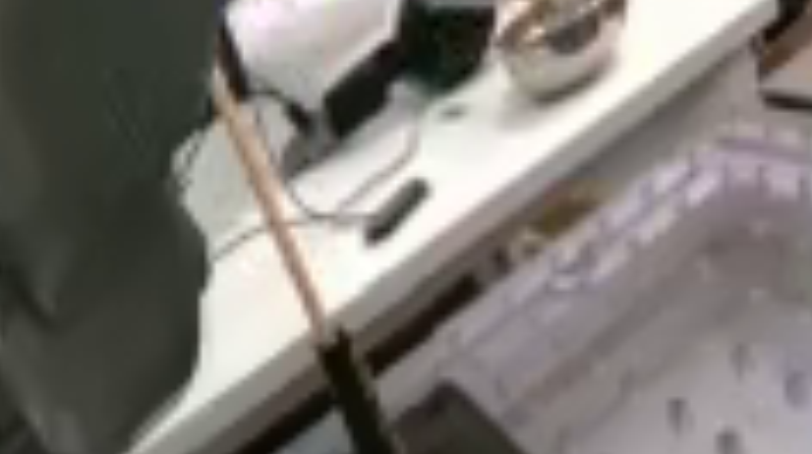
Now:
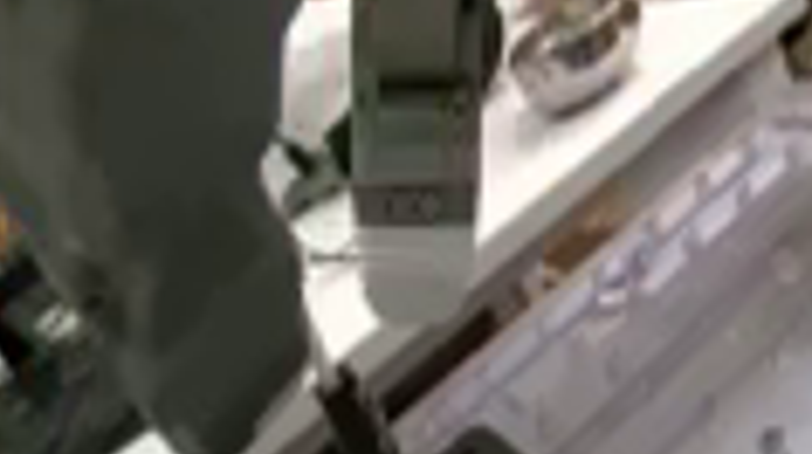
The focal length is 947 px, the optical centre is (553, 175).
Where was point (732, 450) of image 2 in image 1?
[646, 414]
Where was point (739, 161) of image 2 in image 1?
[684, 172]
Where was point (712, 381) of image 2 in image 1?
[638, 359]
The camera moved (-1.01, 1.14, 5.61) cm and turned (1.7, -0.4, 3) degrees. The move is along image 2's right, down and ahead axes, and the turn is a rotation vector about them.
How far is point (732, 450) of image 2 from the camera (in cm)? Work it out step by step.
Match in image 1: (646, 414)
Lens distortion: small, but non-square pixels can throw off triangulation
Estimated depth ≈ 22.6 cm
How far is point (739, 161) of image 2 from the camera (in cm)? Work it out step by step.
Match in image 1: (684, 172)
Lens distortion: small
Without the rotation = (684, 172) rotated by (-1.7, 0.4, -3) degrees = (691, 193)
Parallax in x = 691 − 739 = -48 px
Pixels from centre = 691 − 553 = 138 px
Depth = (focal length × move right − pixels from centre × move ahead) ÷ parallax = (947 × (-1.01) − 138 × 5.61) ÷ (-48) = (-956.47 − 774.18) ÷ (-48) = -1730.65 ÷ (-48) = 36.1 cm
